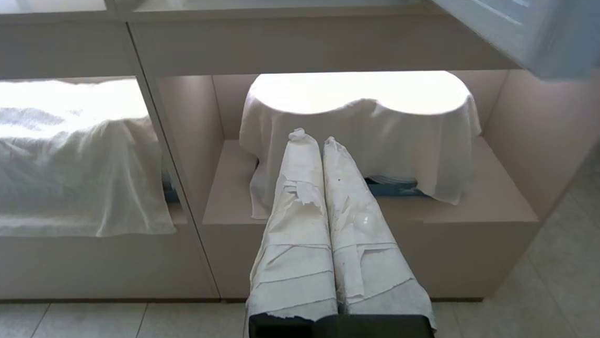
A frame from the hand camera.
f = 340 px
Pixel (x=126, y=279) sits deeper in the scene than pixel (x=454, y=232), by 13.6 centimetres.
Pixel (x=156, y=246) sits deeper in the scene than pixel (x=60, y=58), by 33.1 centimetres.
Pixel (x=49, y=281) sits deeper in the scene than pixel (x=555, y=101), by 22.2 centimetres.
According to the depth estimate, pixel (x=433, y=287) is 102.9 centimetres from the camera.
